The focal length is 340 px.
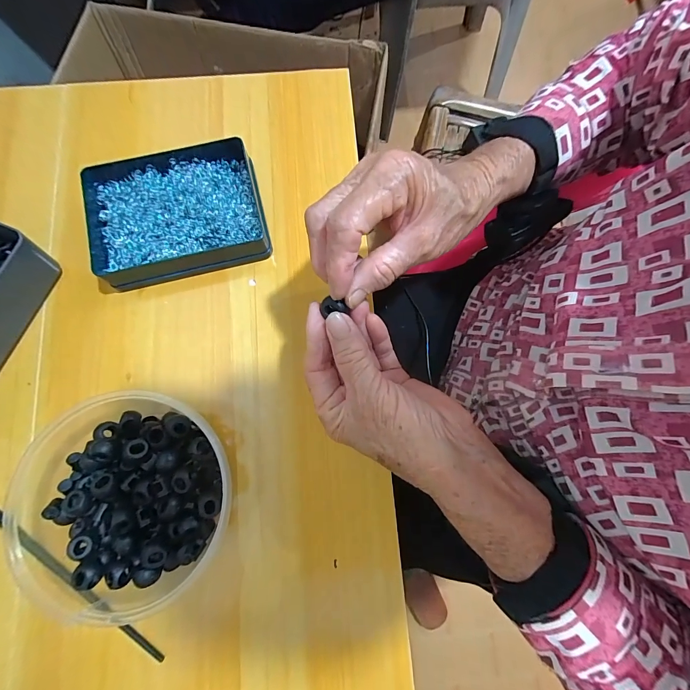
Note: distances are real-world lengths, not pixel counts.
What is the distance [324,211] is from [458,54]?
118.0 cm

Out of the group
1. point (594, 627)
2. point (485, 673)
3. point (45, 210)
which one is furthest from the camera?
point (485, 673)

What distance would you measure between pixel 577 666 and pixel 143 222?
0.444 m

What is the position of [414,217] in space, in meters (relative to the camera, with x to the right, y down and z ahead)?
(0.040, -0.075, 0.196)

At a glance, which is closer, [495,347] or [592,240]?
[592,240]

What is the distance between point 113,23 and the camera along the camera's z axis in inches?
23.64

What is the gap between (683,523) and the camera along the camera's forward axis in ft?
0.575

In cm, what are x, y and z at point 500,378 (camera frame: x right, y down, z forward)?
(13.2, 2.9, 28.5)

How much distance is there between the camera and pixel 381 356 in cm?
25.0

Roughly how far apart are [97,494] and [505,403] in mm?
316

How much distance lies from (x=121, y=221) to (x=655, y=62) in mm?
426

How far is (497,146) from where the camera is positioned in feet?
0.774

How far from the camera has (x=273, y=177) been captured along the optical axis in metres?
0.338

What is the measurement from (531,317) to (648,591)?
18.8cm

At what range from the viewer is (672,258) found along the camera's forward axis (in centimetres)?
19.1

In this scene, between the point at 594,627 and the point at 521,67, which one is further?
the point at 521,67

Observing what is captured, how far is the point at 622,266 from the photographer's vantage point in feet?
0.699

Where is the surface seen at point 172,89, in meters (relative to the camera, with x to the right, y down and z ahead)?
(-0.180, -0.267, 0.351)

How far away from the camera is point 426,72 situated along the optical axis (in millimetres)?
994

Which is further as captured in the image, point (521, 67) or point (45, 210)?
point (521, 67)

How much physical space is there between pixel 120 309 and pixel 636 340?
1.272ft

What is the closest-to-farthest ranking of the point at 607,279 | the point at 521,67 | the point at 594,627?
the point at 594,627 < the point at 607,279 < the point at 521,67

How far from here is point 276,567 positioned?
0.272m
